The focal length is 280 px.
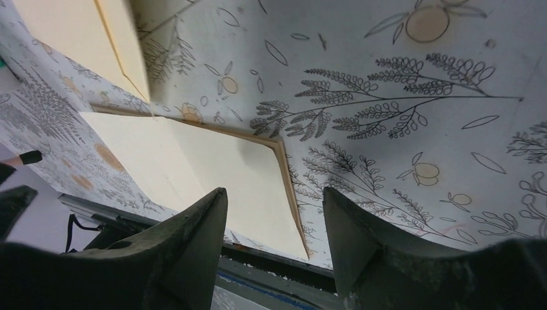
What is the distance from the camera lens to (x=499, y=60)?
0.080 m

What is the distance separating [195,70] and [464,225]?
152 millimetres

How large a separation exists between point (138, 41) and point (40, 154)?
433 millimetres

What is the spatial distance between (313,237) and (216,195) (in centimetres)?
10.3

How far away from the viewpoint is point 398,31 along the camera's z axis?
3.47 inches

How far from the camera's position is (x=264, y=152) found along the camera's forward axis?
0.163 metres

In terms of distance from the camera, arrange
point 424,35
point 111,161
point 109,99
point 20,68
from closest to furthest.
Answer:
1. point 424,35
2. point 109,99
3. point 20,68
4. point 111,161

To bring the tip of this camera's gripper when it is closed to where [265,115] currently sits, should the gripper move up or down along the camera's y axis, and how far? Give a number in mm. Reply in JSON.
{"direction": "up", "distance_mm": 40}

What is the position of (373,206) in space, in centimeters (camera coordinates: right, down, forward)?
(5.3, 2.6, 15.0)

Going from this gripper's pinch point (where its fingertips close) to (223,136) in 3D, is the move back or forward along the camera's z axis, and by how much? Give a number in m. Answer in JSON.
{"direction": "forward", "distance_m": 0.021}

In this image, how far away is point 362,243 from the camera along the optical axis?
0.081m

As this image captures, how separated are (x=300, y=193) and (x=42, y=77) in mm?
253

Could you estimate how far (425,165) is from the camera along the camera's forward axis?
0.117 m

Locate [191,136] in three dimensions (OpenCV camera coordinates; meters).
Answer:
(-0.057, -0.015, 0.189)

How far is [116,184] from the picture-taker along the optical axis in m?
0.360

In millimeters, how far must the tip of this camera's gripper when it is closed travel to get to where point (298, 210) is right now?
46

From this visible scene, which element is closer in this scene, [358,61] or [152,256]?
[152,256]

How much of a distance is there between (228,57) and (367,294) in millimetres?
110

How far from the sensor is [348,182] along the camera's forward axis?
0.147m

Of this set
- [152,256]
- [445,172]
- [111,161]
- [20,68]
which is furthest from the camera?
[111,161]

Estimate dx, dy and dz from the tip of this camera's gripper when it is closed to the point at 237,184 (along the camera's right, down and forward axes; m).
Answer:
(-0.027, 0.001, 0.055)

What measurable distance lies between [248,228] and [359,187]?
134mm

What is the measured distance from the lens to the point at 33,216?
0.687m

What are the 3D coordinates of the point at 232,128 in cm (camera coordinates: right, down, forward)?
(-2.5, -1.7, 16.3)

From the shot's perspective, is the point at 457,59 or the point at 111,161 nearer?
the point at 457,59

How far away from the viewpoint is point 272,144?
0.154 meters

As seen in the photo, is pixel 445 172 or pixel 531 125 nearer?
pixel 531 125
